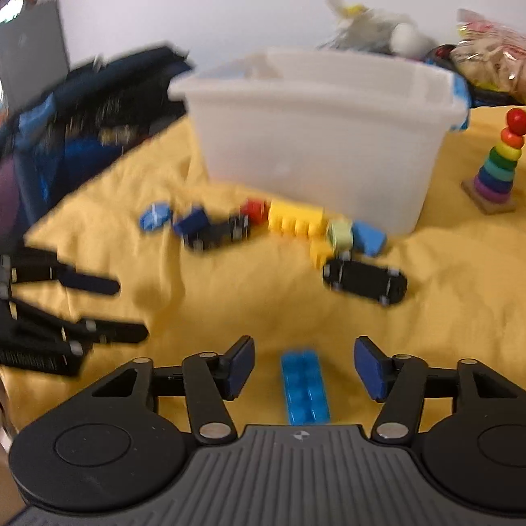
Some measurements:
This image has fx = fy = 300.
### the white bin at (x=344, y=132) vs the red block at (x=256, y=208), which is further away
red block

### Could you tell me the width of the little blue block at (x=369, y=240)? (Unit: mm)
28

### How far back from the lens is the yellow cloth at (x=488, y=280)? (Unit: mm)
223

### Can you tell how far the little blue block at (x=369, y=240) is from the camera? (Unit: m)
0.238

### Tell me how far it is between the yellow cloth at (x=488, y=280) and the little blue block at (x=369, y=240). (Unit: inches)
4.3

